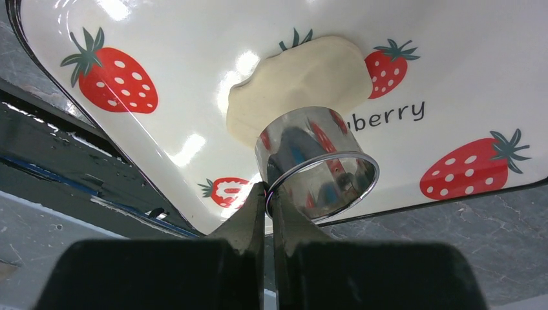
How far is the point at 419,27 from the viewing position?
0.167 meters

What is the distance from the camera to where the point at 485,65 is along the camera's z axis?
0.596 feet

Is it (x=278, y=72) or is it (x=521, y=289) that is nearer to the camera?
(x=278, y=72)

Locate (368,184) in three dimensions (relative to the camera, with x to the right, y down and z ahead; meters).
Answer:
(0.050, 0.015, 0.145)

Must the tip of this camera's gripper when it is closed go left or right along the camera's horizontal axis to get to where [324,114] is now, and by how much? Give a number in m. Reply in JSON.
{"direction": "right", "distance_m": 0.028}

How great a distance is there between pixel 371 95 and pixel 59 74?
208mm

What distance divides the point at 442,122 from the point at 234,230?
19.7 cm

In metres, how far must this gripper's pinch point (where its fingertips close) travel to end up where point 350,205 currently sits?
0.045

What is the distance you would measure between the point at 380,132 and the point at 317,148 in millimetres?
113

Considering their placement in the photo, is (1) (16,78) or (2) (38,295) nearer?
(1) (16,78)

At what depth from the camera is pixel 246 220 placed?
0.092m

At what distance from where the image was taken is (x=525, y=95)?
196mm

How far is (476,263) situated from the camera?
36.5 centimetres

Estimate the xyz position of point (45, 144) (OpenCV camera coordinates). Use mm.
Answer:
(-192, -10, 233)

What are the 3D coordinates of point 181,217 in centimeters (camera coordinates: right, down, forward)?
(-9.0, 6.0, 27.6)

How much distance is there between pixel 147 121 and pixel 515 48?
255mm

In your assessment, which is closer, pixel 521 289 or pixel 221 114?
pixel 221 114

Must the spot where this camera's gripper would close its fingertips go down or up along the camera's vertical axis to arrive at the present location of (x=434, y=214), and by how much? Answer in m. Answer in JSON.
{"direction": "down", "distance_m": 0.045}

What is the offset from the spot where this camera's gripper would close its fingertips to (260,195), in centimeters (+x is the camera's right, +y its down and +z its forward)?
(-0.4, 0.0, -2.9)

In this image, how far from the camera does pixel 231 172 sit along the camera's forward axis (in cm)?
25.1

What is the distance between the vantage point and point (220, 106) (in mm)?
205

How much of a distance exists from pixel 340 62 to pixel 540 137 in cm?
18.0

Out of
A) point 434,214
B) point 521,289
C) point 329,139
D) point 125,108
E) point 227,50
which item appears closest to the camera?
point 329,139

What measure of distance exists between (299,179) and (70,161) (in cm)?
21.3

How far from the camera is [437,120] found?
211 mm

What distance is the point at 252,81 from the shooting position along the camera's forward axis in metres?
0.188

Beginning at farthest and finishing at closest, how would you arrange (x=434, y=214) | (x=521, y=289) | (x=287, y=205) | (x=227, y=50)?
1. (x=521, y=289)
2. (x=434, y=214)
3. (x=227, y=50)
4. (x=287, y=205)
